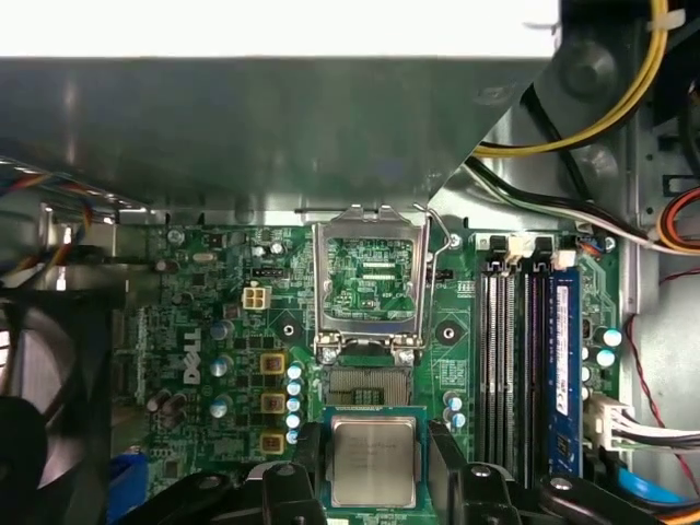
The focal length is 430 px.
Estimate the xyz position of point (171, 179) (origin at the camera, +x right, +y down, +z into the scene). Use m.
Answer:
(-0.064, -0.031, 0.152)

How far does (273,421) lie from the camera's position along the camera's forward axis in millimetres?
201

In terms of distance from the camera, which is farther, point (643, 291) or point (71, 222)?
point (643, 291)

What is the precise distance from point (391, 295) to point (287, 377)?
0.062 m

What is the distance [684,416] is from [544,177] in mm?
137

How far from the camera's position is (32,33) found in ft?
0.219

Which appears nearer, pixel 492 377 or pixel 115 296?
pixel 115 296

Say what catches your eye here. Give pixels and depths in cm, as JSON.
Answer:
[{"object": "socket", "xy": [365, 384], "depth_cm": 20.0}, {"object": "grey power supply wall", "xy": [273, 121], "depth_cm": 9.4}, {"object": "black fan", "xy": [34, 384], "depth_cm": 13.3}, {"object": "cpu", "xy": [373, 458], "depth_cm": 15.1}]

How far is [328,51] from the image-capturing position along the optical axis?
6.6 centimetres

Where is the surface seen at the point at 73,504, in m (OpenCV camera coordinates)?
(-0.093, 0.080, 0.144)

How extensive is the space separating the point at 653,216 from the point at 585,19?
4.10 inches

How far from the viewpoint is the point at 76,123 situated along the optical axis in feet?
0.316

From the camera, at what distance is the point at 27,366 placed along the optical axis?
13.1 centimetres

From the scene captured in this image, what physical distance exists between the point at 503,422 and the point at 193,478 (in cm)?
14.5

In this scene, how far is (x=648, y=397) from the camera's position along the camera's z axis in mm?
196

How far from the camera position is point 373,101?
0.082 metres

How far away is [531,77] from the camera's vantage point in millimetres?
70

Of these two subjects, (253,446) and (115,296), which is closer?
(115,296)
